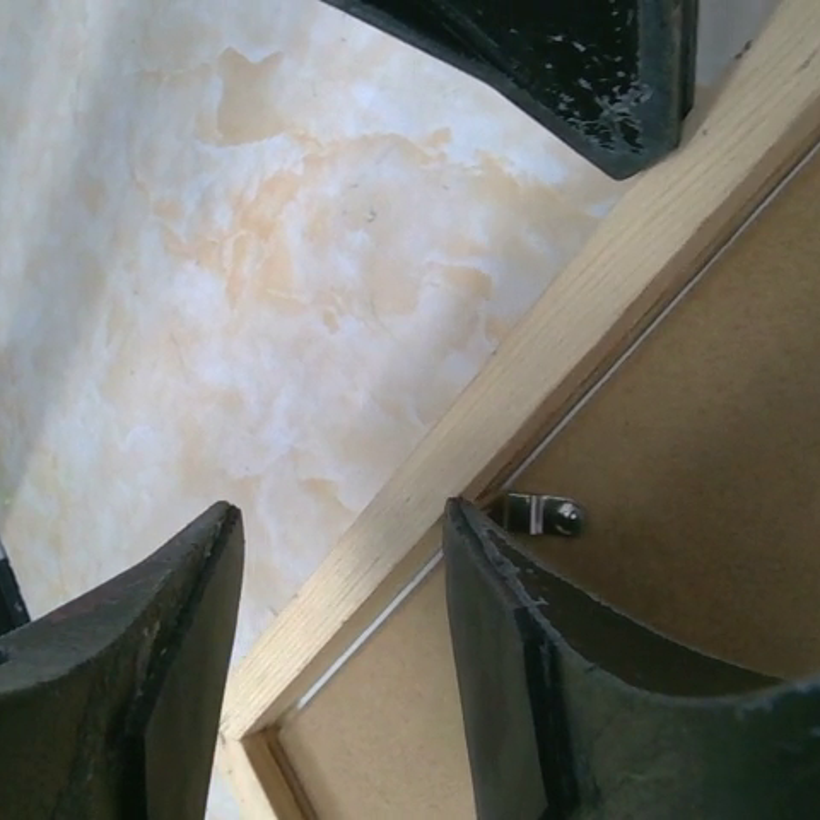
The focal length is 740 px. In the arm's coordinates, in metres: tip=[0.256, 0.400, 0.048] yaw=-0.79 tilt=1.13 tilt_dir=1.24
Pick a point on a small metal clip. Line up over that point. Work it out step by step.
Small metal clip: pixel (530, 513)
Where the gripper would land: (388, 514)
Gap right in the image ≈ 0.030 m
Gap up in the image ≈ 0.002 m
Image right, in the arm's axes = (cos(yaw), sin(yaw)) = (cos(-0.79), sin(-0.79)) = (0.704, -0.710)
Image up, in the arm's axes = (-sin(yaw), cos(yaw)) = (0.710, 0.704)
Move = gap right * image right + gap up * image up = 0.030 * (0.704, -0.710) + 0.002 * (0.710, 0.704) = (0.023, -0.020) m
Goal = tip + move = (0.256, 0.400) + (0.023, -0.020) = (0.279, 0.380) m
Distance to move = sqrt(0.023^2 + (-0.020)^2) = 0.030 m
Lined up before moving (within 0.02 m)? 0.030 >= 0.02, so no
